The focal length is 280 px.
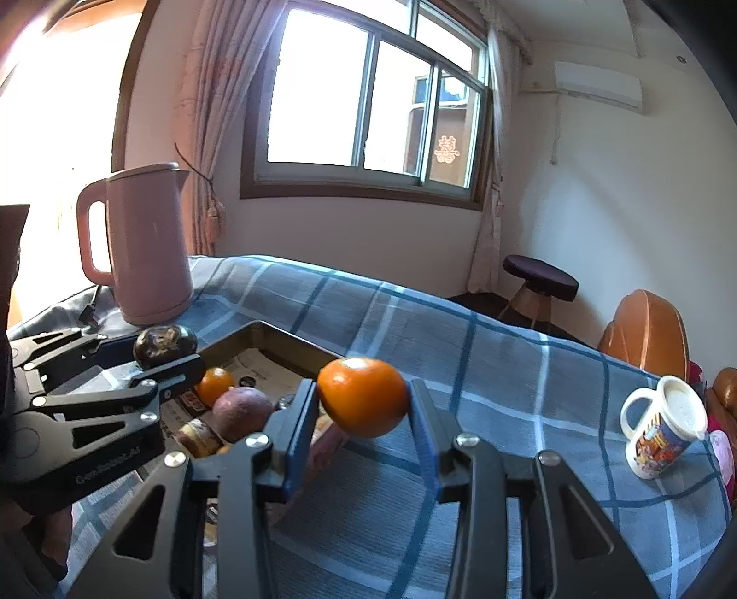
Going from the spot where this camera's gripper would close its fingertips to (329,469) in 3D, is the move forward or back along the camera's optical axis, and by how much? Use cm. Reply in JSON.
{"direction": "forward", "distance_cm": 7.1}

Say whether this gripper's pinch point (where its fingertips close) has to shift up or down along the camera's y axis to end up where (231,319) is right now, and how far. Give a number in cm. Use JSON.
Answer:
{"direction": "up", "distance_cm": 3.1}

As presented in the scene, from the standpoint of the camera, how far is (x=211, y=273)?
0.444m

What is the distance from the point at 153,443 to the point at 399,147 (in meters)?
1.805

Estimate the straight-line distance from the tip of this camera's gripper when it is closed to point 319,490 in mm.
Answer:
114

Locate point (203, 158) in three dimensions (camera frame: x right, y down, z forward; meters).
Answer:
(-0.548, -0.547, 0.761)

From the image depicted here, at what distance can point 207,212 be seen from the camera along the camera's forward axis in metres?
0.860

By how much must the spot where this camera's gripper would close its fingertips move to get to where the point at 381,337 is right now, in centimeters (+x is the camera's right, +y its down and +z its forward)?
(2.4, -0.9, 20.8)

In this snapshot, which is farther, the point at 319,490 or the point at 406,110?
the point at 406,110

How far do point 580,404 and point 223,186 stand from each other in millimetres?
1220

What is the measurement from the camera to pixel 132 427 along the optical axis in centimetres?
7.5

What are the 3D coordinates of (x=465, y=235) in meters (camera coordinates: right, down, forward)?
(0.848, -0.643, 2.091)

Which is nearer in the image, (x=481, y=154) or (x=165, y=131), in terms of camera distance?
(x=165, y=131)

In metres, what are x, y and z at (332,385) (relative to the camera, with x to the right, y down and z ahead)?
(-0.011, 0.029, 0.111)

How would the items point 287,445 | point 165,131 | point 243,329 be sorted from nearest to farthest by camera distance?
point 287,445, point 243,329, point 165,131

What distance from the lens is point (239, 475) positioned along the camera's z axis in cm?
6.2

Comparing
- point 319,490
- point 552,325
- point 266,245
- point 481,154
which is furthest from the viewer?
point 552,325

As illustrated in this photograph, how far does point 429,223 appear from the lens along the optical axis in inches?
69.78

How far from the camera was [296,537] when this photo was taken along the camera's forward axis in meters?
0.144

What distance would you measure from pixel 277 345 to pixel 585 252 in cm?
242.7

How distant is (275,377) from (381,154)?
1.540 meters

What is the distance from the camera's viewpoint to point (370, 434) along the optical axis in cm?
10.7

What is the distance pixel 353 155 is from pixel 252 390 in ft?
4.713

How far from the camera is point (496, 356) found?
30.5 cm

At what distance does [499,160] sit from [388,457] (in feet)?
7.787

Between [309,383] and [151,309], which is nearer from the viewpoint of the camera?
[309,383]

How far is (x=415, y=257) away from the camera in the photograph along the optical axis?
5.976 ft
